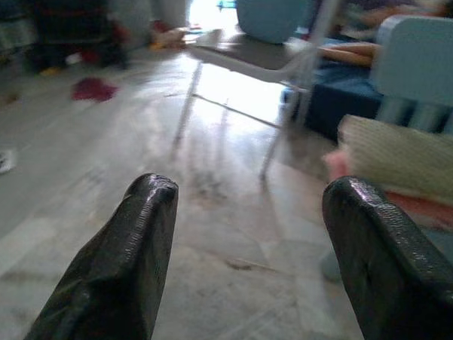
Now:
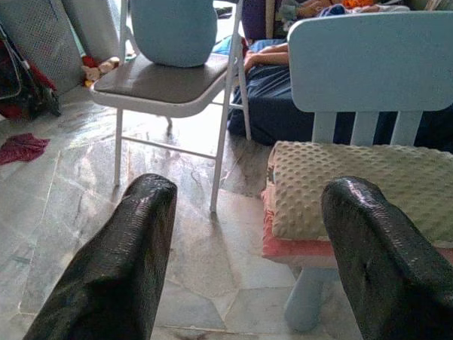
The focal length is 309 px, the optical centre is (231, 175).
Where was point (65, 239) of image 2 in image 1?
[131, 170]
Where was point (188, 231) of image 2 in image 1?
[241, 186]
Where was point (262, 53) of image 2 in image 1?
[328, 48]
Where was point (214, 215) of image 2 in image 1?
[264, 178]
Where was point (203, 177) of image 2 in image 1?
[256, 146]
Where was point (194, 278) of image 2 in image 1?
[244, 223]
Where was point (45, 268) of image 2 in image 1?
[114, 189]
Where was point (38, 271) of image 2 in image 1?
[108, 190]
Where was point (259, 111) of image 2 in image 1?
[319, 98]
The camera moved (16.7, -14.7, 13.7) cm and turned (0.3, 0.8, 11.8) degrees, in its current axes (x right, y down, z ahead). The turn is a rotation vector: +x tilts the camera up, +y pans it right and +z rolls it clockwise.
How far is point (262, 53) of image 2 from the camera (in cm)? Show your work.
Same point in image 1: (328, 48)
Lens distortion: small
Corrected for the turn = (328, 48) rotated by (-0.3, -0.8, -11.8) degrees = (295, 34)
Shift in x = 295 − 262 = 33 px
Pixels from centre = 295 − 231 = 64 px
Depth = (focal length × move right − pixels from centre × move ahead) ÷ shift = (309 × 16.7 − 64 × 13.7) ÷ 33 = (5160.3 − 876.8) ÷ 33 = 4283.5 ÷ 33 = 129.8 cm
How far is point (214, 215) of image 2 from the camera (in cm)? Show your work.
Same point in image 1: (264, 178)
Lens distortion: small
Corrected for the turn = (264, 178) rotated by (-0.3, -0.8, -11.8) degrees = (260, 173)
Shift in x = 260 − 214 = 46 px
Pixels from centre = 260 − 231 = 29 px
Depth = (focal length × move right − pixels from centre × move ahead) ÷ shift = (309 × 16.7 − 29 × 13.7) ÷ 46 = (5160.3 − 397.3) ÷ 46 = 4763 ÷ 46 = 103.5 cm
